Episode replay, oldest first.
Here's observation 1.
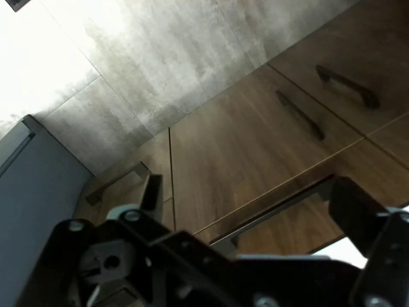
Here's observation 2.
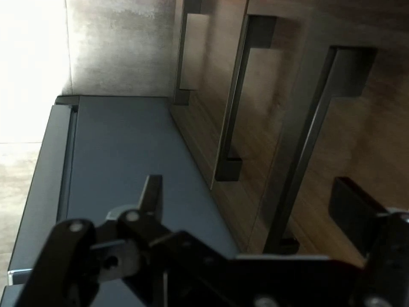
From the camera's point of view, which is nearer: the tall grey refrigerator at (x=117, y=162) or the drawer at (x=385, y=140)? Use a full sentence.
Between the tall grey refrigerator at (x=117, y=162) and the drawer at (x=385, y=140), the one more in the foreground is the drawer.

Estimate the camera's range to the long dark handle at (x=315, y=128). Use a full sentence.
The depth of the long dark handle at (x=315, y=128) is 9.5 in.

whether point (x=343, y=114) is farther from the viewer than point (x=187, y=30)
no

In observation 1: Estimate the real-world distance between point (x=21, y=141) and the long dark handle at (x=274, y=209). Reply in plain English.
Straight-line distance, point (x=21, y=141) to the long dark handle at (x=274, y=209): 34.2 in.

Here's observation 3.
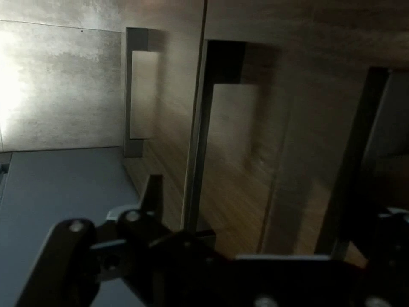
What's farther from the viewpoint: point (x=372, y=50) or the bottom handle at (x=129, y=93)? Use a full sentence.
Of point (x=372, y=50) and the bottom handle at (x=129, y=93), the one with the larger depth is the bottom handle at (x=129, y=93).

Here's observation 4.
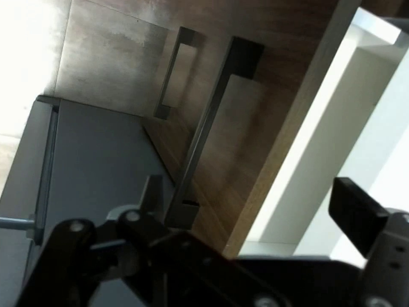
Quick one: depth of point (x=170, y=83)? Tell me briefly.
Measured from the camera, point (x=170, y=83) is 29.3 in away.

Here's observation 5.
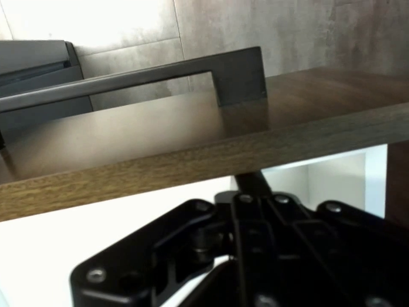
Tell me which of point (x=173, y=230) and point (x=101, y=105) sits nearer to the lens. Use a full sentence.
Between point (x=173, y=230) and point (x=101, y=105), the one that comes first in depth is point (x=173, y=230).

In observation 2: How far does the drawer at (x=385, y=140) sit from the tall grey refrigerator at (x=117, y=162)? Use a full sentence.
A string stretched from the tall grey refrigerator at (x=117, y=162) to the drawer at (x=385, y=140) would measure 19.9 in.

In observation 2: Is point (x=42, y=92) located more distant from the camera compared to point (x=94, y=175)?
yes

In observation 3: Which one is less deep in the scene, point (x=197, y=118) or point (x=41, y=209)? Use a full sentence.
In the comparison between point (x=197, y=118) and point (x=41, y=209), the closer to the camera is point (x=197, y=118).

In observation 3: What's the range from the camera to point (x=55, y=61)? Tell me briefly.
Point (x=55, y=61) has a depth from the camera of 28.2 in.

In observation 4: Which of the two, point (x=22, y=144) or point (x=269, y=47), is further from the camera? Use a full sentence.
Depth comparison of point (x=22, y=144) and point (x=269, y=47): the farther is point (x=22, y=144).

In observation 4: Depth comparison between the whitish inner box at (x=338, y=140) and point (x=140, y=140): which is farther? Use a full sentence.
In terms of distance to the camera, between the whitish inner box at (x=338, y=140) and point (x=140, y=140) the larger belongs to point (x=140, y=140).

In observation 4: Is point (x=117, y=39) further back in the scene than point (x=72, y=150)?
yes

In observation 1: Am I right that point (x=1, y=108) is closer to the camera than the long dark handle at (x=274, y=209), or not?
no

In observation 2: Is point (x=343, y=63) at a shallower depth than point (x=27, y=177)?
yes

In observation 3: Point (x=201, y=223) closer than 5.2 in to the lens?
no

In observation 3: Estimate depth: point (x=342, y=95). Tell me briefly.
The distance between the lens and point (x=342, y=95) is 6.8 in.

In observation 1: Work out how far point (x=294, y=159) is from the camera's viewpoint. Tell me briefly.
The camera sees point (x=294, y=159) at a depth of 23.4 in.

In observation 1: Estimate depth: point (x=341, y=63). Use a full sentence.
Relative to the camera, point (x=341, y=63) sits at a depth of 30.0 in.

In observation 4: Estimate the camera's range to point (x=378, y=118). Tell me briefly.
Along the camera's viewing axis, point (x=378, y=118) is 11.1 in out.

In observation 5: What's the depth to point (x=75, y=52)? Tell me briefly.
Point (x=75, y=52) appears at a camera distance of 34.4 in.

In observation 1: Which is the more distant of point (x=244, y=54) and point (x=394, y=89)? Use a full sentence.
Between point (x=244, y=54) and point (x=394, y=89), the greater distance from the camera belongs to point (x=244, y=54).

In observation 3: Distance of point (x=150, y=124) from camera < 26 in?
yes

